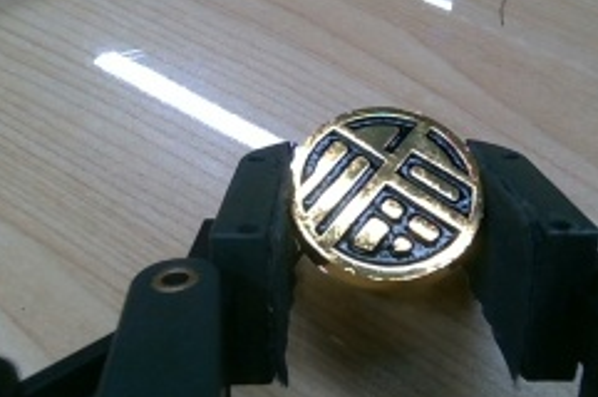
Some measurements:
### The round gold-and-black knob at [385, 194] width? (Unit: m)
0.030

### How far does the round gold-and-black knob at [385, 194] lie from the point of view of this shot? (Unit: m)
0.085

